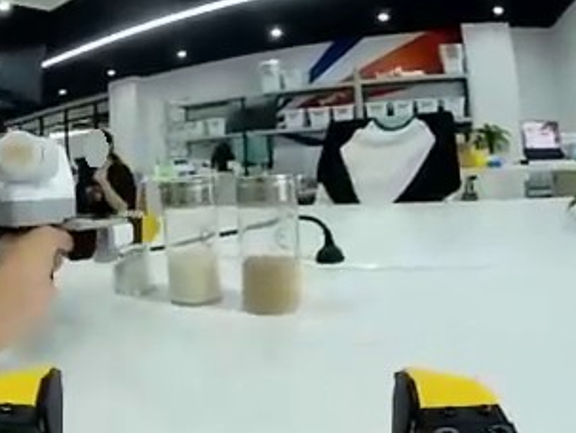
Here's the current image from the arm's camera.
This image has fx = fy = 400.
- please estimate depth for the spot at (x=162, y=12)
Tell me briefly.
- The distance between the lens and the spot at (x=162, y=12) is 4.19 m.
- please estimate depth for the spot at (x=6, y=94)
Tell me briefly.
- The distance between the lens and the spot at (x=6, y=94) is 1.54 m.
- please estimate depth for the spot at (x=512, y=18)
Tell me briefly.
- The distance between the lens and the spot at (x=512, y=18) is 4.15 m.
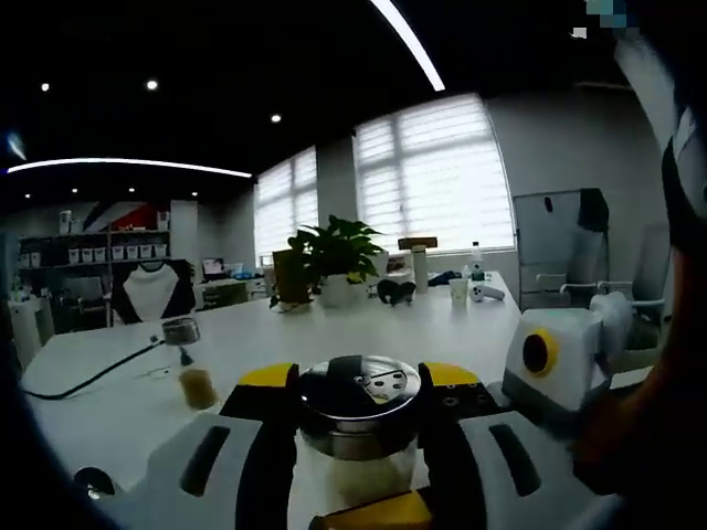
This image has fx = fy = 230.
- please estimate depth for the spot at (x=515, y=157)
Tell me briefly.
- The distance between the lens and the spot at (x=515, y=157) is 1.70 m.
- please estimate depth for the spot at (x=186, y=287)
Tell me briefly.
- The distance between the lens and the spot at (x=186, y=287) is 0.85 m.
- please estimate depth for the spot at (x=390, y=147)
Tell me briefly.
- The distance between the lens and the spot at (x=390, y=147) is 2.51 m.
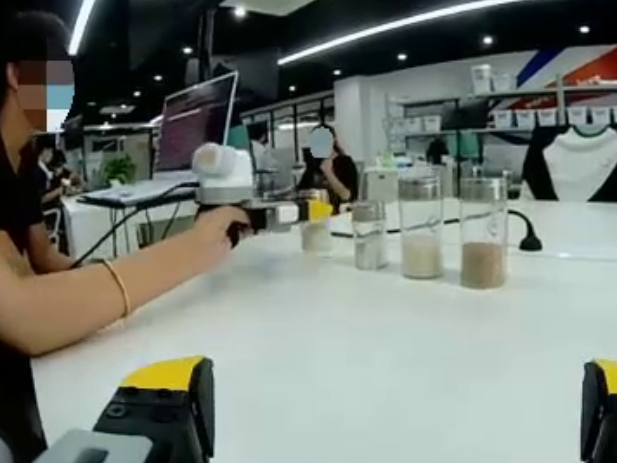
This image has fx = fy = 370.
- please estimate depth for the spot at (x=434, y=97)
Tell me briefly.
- The distance between the lens and the spot at (x=434, y=97) is 5.09 m.
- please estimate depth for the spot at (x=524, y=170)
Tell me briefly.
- The distance between the lens and the spot at (x=524, y=170) is 1.12 m.
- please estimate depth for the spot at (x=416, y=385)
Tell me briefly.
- The distance between the lens and the spot at (x=416, y=385) is 0.22 m.
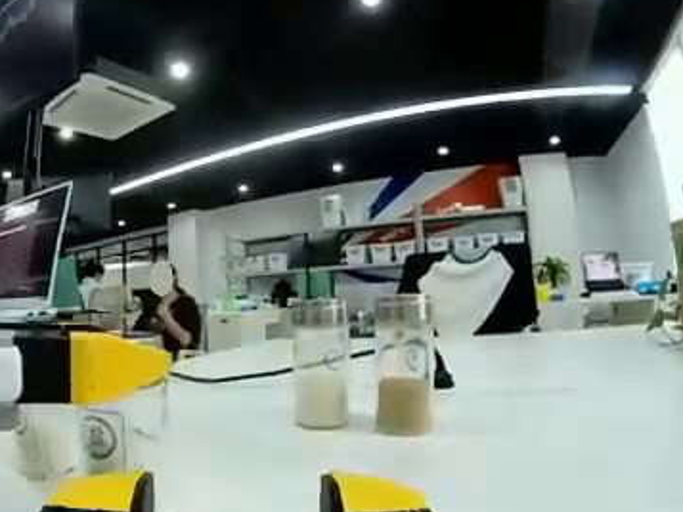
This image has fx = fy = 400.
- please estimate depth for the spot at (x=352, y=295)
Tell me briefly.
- The distance between the lens and the spot at (x=352, y=295) is 5.17 m.
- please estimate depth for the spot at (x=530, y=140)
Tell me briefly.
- The distance between the lens and the spot at (x=530, y=140) is 4.92 m.
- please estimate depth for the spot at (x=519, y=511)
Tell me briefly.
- The distance between the lens and the spot at (x=519, y=511) is 0.18 m.
